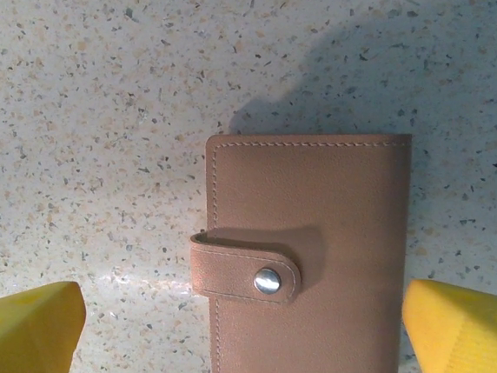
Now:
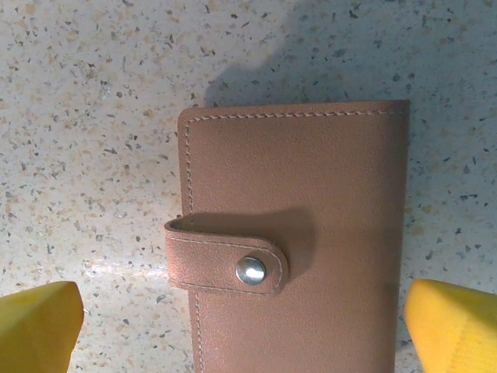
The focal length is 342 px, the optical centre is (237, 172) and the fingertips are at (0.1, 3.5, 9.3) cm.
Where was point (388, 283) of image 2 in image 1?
[392, 298]
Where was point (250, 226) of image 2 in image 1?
[268, 241]
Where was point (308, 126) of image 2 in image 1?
[321, 154]
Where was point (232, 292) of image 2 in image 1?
[250, 300]
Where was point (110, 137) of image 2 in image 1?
[144, 158]
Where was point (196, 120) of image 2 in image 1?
[223, 146]
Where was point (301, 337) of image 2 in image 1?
[311, 344]
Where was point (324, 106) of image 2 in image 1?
[336, 137]
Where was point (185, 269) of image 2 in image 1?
[208, 278]
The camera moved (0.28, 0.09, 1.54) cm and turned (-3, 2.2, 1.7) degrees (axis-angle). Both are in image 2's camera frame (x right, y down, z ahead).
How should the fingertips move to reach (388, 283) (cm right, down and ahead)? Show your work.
Match in image 1: (392, 298)
Lens distortion: small
Without the rotation = (392, 298) rotated by (3, -2.2, -1.7) degrees = (377, 272)
Shift in x = 377 − 388 = -11 px
Pixels from centre = 377 − 237 = 140 px
Depth = (focal length × move right − pixels from centre × move ahead) ÷ shift = (342 × 0.28 − 140 × 1.54) ÷ (-11) = (95.76 − 215.6) ÷ (-11) = -119.84 ÷ (-11) = 10.9 cm
Right of the camera = (x − centre x) × depth ÷ focal length = (388 − 237) × 10.9 ÷ 342 = 4.8 cm
Down from the camera = (y − centre y) × depth ÷ focal length = (283 − 172) × 10.9 ÷ 342 = 3.5 cm
Offset = (right, down, depth) − fingertips = (4.8, 3.5, 10.9) − (0.1, 3.5, 9.3) = (4.7, 0.0, 1.6) cm
Would closing now pinch that exact spot? maybe
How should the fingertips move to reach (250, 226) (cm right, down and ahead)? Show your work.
Match in image 1: (268, 241)
Lens distortion: small
Without the rotation = (268, 241) rotated by (3, -2.2, -1.7) degrees = (256, 222)
Shift in x = 256 − 250 = 6 px, too small to triangulate
Estimated depth ≈ 11.1 cm
Right of the camera = (x − centre x) × depth ÷ focal length = (250 − 237) × 11.1 ÷ 342 = 0.4 cm
Down from the camera = (y − centre y) × depth ÷ focal length = (226 − 172) × 11.1 ÷ 342 = 1.8 cm
Offset = (right, down, depth) − fingertips = (0.4, 1.8, 11.1) − (0.1, 3.5, 9.3) = (0.3, -1.7, 1.8) cm
Would closing now pinch that exact spot? no
